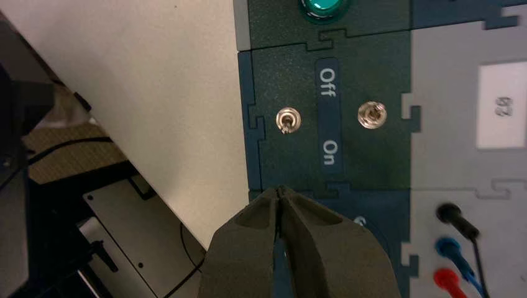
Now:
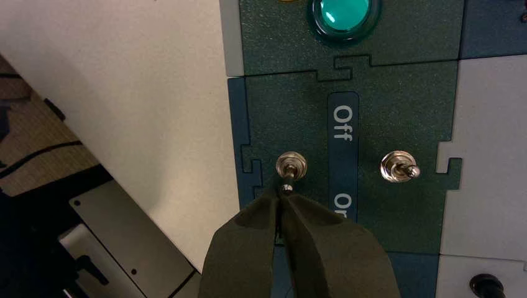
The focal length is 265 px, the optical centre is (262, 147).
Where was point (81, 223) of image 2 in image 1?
[94, 216]
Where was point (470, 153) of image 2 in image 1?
[426, 102]
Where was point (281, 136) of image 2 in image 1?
[280, 96]
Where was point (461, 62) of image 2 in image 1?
[412, 31]
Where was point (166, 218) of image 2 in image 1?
[177, 197]
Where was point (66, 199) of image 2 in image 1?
[81, 193]
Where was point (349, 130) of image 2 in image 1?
[333, 88]
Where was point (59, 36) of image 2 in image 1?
[93, 39]
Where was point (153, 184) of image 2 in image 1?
[166, 166]
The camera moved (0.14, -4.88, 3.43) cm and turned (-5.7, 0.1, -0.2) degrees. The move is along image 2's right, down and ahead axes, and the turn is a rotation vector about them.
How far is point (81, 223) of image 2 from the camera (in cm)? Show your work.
Same point in image 1: (94, 216)
Lens distortion: small
Without the rotation = (94, 216) rotated by (5.7, -0.1, 0.2) degrees = (97, 188)
Disparity in y = 188 - 223 = -35 px
Pixels from centre = 188 - 147 = 41 px
Depth = (focal length × move down - pixels from centre × move ahead) / disparity = (265 × (-4.88) - 41 × 3.43) / (-35) = (-1293.2 - 140.63) / (-35) = -1433.83 / (-35) = 41.0 cm
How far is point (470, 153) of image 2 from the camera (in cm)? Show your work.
Same point in image 1: (426, 102)
Lens distortion: small
Without the rotation = (426, 102) rotated by (5.7, -0.1, 0.2) degrees = (429, 75)
Disparity in y = 75 - 153 = -78 px
Pixels from centre = 75 - 147 = -72 px
Depth = (focal length × move down - pixels from centre × move ahead) / disparity = (265 × (-4.88) - (-72) × 3.43) / (-78) = (-1293.2 - (-246.96)) / (-78) = -1046.24 / (-78) = 13.4 cm
